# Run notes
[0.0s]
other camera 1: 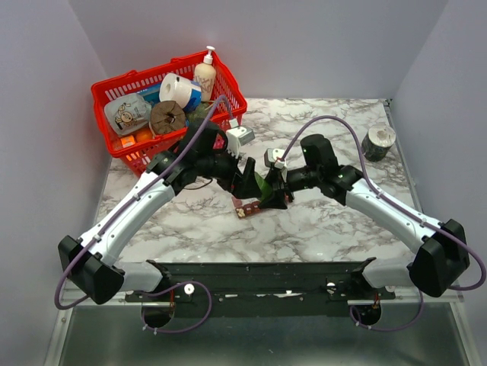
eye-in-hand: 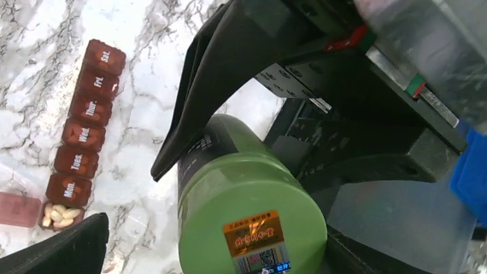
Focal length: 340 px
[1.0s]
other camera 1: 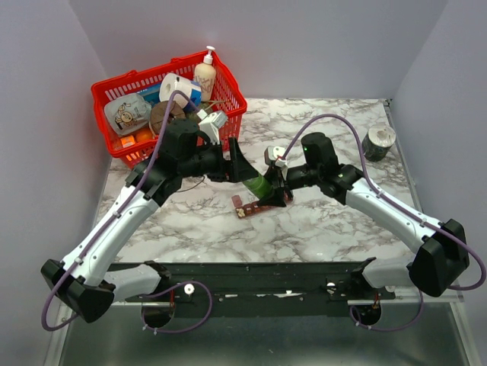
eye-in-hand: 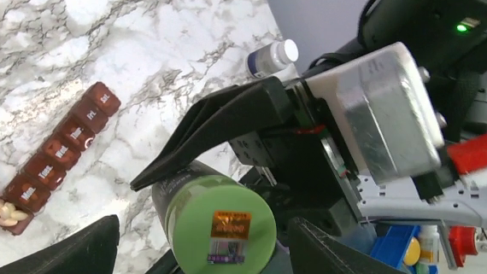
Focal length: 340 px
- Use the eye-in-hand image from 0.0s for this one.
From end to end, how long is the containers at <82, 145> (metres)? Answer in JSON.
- {"answer_m": 0.038}
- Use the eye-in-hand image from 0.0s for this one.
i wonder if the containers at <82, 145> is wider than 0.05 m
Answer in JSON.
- {"answer": false}
